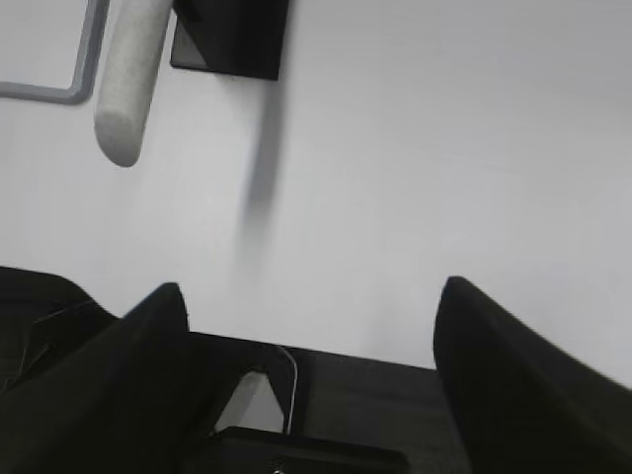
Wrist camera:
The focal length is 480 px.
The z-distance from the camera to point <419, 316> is 33.8 cm.
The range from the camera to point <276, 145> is 35.1 cm.
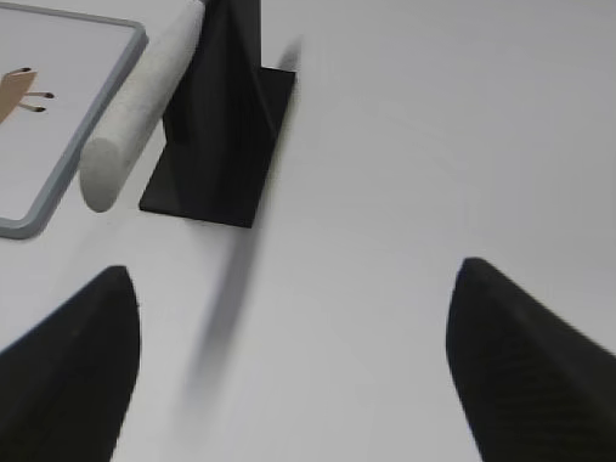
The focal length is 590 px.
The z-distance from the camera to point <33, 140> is 43.1 cm.
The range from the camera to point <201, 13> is 31.6 cm.
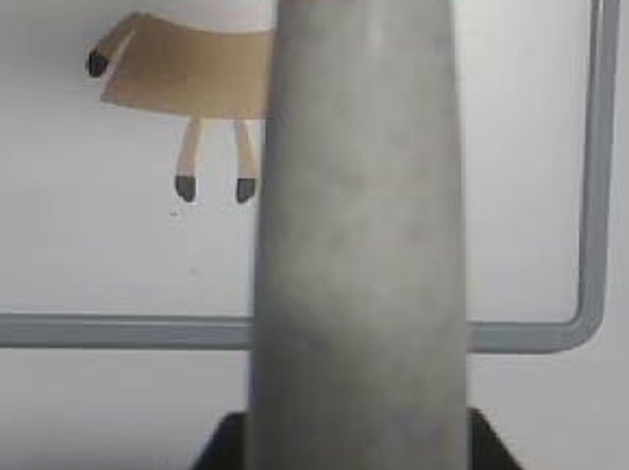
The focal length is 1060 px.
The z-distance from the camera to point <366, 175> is 8.5 cm.
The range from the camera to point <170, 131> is 29.0 cm.
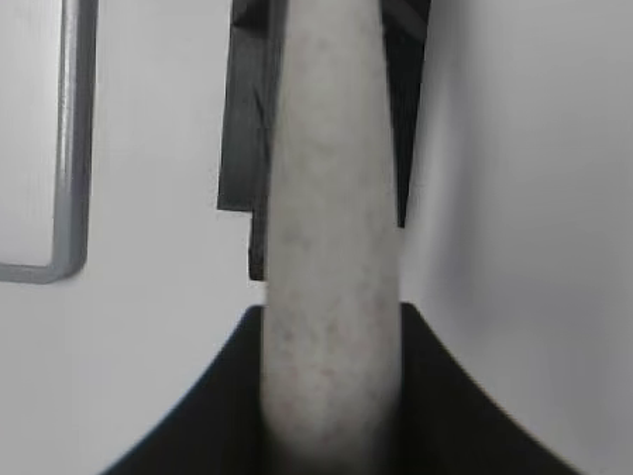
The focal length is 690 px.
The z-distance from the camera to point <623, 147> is 28.5 cm.
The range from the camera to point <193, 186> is 29.6 cm.
